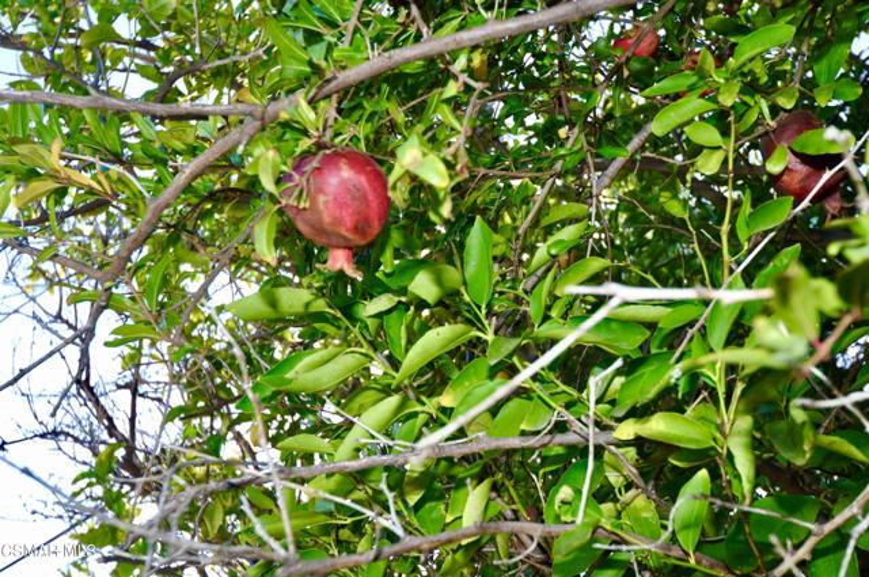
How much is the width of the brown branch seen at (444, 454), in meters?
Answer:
~0.008 m
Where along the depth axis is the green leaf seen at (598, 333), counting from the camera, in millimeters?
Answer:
~1172 mm
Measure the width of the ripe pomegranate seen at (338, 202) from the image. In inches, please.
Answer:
~2.9 in
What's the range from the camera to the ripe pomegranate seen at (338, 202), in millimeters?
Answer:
~1092 mm
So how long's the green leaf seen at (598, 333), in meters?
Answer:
~0.084 m
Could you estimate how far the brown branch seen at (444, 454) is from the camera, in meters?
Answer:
~1.167 m
